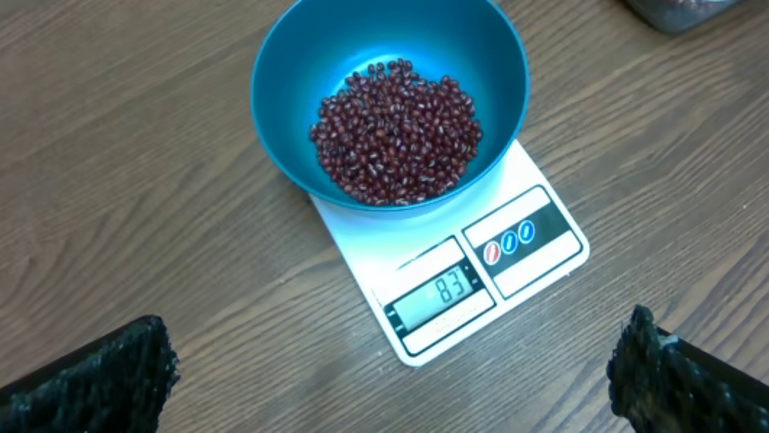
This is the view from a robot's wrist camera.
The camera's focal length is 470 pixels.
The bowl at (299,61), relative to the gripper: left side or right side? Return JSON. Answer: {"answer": "left"}
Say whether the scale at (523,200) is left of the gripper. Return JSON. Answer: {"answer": false}
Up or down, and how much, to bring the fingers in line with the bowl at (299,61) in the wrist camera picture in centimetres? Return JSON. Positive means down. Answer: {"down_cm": -0.3}
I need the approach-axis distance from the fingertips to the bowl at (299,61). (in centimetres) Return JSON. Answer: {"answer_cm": 24.9}
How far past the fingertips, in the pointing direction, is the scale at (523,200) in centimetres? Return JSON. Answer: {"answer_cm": 22.2}
